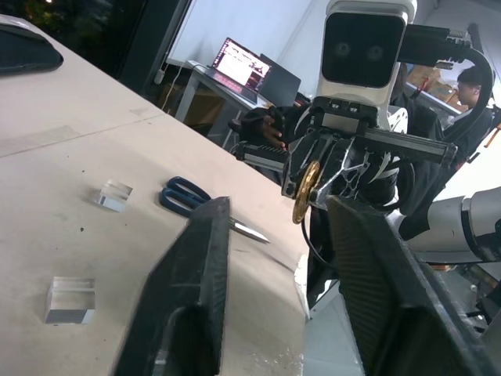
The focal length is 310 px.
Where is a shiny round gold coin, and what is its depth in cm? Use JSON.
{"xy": [308, 182], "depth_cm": 13.6}
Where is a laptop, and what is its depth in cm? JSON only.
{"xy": [237, 68], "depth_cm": 170.4}
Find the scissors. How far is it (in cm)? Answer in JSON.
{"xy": [190, 196], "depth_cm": 44.0}
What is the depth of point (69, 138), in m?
0.410
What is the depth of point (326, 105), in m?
0.177
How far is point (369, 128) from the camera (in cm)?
16.8
